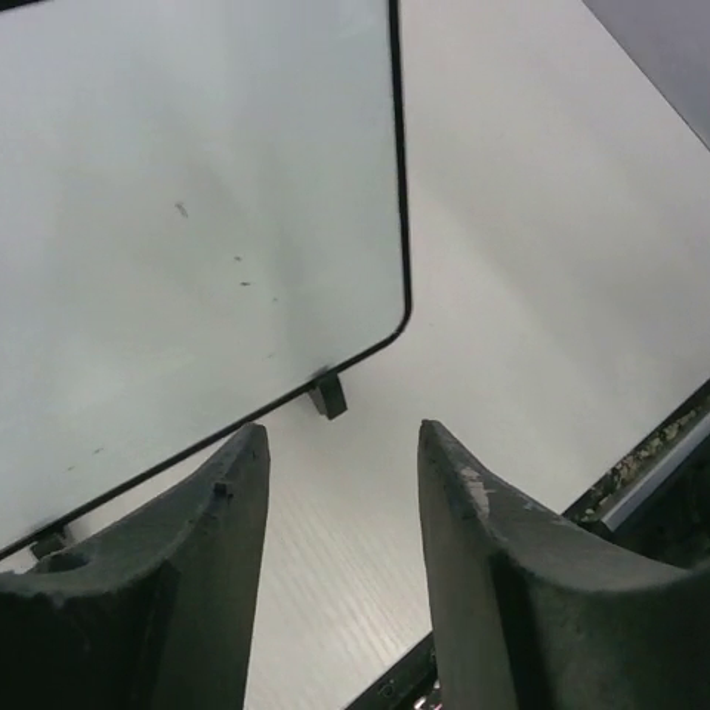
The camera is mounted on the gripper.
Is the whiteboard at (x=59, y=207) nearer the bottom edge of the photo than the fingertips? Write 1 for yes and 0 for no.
0
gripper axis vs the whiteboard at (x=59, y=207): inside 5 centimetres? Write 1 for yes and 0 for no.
0
